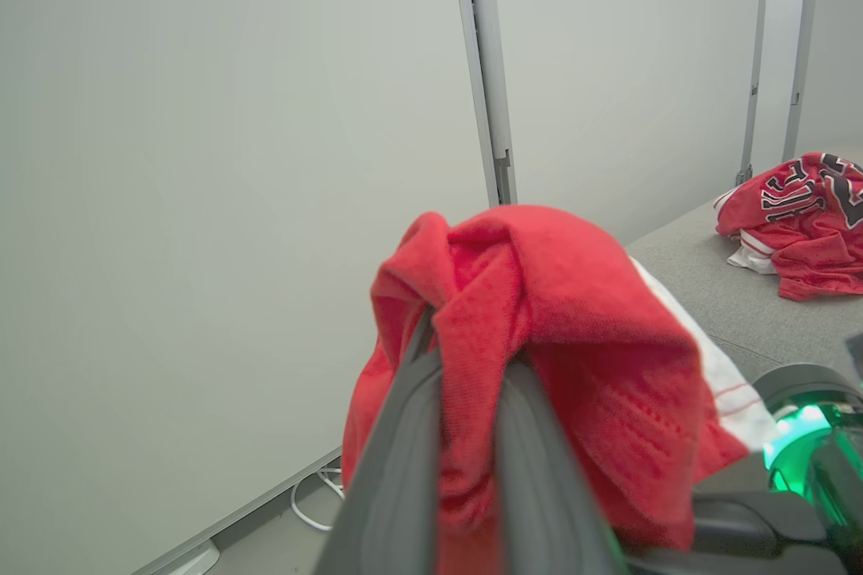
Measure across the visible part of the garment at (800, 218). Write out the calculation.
Actual size ~ 15.6 cm
Edges: (781, 164), (827, 293)
Size in the image = sqrt((827 - 781)**2 + (293 - 164)**2) = 137 px
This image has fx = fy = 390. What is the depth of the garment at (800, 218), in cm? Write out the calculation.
Depth = focal length * actual size / size in the image = 390 * 15.6 / 137 = 44.4 cm
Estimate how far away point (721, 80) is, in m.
1.127
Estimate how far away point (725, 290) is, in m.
0.463
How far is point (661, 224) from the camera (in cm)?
116.2
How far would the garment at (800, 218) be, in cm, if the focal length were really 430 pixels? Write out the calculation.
Depth = focal length * actual size / size in the image = 430 * 15.6 / 137 = 49.0 cm
